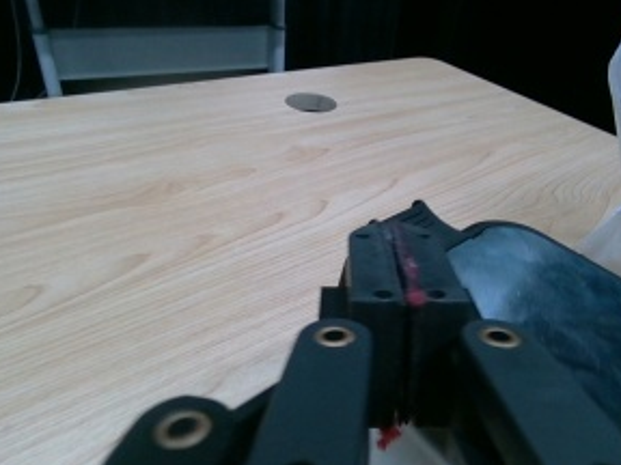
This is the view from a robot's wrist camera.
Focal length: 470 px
**Depth of the point at (186, 351) from the viewer? In inches, please. Number only.**
8.1

**What's the depth to the point at (143, 175)? In inches, please. Number only.**
12.6

**Distance from camera: which is greater, the point at (488, 203) or the point at (339, 341)?**
point at (488, 203)

**For this image, determine the depth of the point at (619, 108). In inches, please. Number only.**
9.2

**Looking at this photo, what's the depth of the point at (369, 289)? In inches, please. Number only.**
3.3

**How far off is the point at (231, 80) from whoever took this picture? In inches, please. Number only.**
18.8

